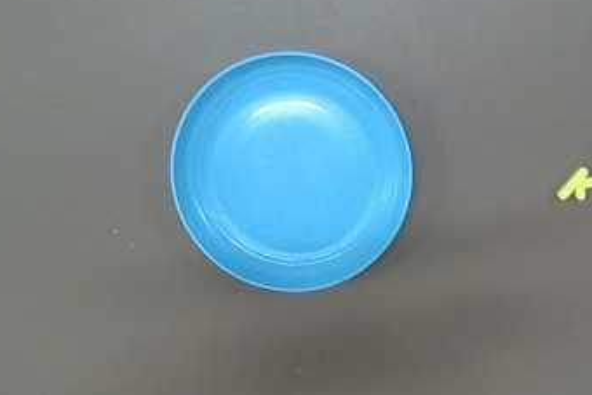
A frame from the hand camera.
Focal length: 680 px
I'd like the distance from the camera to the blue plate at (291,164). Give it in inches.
I'd say 22.3 inches.
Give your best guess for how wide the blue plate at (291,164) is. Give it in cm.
The blue plate at (291,164): about 19.7 centimetres.
